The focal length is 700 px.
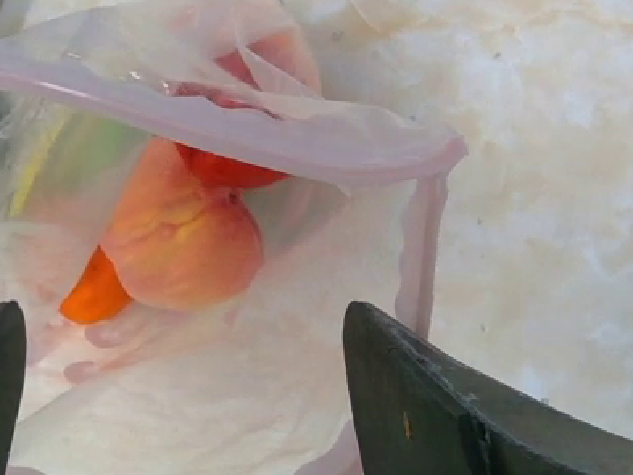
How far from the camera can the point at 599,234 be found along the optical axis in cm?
36.6

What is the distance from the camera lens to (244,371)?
373mm

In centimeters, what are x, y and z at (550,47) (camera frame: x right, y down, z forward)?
(12.0, -10.0, 38.6)

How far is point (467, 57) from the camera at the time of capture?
39.2 centimetres

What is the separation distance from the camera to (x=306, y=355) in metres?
0.374

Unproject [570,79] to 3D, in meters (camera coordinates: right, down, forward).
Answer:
(0.129, -0.082, 0.382)

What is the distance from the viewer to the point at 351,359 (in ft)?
0.478

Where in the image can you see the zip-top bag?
(215, 459)

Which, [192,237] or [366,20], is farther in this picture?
[366,20]

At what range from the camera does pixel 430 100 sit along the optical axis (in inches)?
15.37

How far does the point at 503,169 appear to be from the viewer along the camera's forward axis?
14.91 inches

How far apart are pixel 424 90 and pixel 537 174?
7.3 centimetres

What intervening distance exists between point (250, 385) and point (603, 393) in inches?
6.67

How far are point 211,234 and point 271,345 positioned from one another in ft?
0.337

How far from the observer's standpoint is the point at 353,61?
40.1 cm

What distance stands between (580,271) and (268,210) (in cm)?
15.6
